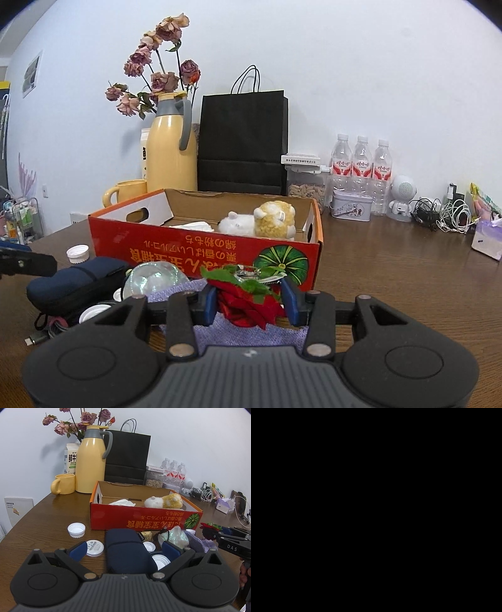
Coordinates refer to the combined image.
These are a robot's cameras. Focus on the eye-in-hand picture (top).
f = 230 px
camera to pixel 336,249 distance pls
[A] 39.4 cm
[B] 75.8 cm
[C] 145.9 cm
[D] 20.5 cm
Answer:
A
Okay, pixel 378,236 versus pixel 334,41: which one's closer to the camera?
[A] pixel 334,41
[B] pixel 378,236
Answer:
B
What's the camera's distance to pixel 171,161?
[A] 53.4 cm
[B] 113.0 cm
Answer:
A
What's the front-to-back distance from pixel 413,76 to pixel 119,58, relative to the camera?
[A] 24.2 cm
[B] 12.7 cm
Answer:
A
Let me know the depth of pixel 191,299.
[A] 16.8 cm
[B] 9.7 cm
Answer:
B
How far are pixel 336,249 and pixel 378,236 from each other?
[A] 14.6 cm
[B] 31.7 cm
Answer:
A
